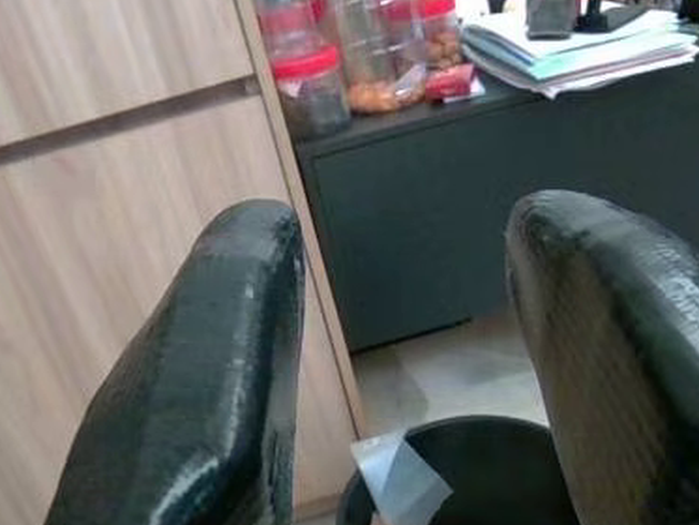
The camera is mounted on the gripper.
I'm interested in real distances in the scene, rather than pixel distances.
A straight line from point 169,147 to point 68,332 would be 26.1 cm long.
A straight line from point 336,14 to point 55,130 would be 43.1 cm long.
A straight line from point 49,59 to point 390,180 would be 45.6 cm long.
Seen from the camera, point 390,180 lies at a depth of 103.2 cm.
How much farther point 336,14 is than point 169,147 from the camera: 22.2 cm.
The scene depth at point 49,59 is 76.1 cm.
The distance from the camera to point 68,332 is 89.5 cm.
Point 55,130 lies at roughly 79.2 cm from the camera.
